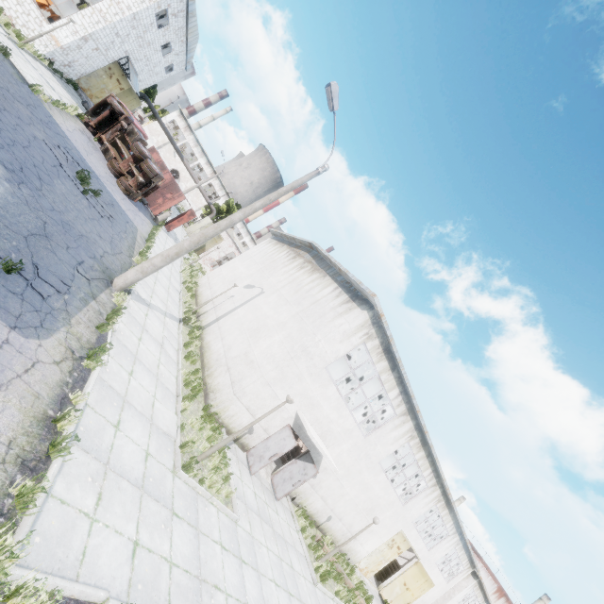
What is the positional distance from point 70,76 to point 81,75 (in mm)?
1111

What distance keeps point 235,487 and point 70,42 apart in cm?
2878

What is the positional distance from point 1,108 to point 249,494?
639 inches

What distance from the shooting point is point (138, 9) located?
2056 centimetres

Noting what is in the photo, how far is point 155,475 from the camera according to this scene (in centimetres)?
691

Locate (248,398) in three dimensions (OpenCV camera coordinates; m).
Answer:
(-2.16, 3.92, 12.23)

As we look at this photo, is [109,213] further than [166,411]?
Yes

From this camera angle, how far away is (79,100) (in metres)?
25.0

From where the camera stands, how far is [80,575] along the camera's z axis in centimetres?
422

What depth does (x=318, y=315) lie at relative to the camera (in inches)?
541

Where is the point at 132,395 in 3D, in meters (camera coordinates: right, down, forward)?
(-4.41, 2.45, 7.87)

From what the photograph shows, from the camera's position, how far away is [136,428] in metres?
7.23

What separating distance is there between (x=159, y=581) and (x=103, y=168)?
2169cm

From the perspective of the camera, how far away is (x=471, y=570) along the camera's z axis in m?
28.2

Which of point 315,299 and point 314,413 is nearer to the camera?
point 314,413

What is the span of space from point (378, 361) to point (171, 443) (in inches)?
362

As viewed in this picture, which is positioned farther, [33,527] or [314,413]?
[314,413]

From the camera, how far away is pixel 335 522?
1762 cm

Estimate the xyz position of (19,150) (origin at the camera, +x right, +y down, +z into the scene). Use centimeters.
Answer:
(-922, -494, 985)

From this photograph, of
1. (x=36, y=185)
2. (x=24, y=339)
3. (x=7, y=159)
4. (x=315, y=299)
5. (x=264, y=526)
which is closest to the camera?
(x=24, y=339)

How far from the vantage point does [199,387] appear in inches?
466

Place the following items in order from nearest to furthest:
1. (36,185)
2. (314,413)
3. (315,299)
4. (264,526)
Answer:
(36,185), (264,526), (314,413), (315,299)

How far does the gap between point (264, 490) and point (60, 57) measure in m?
30.6
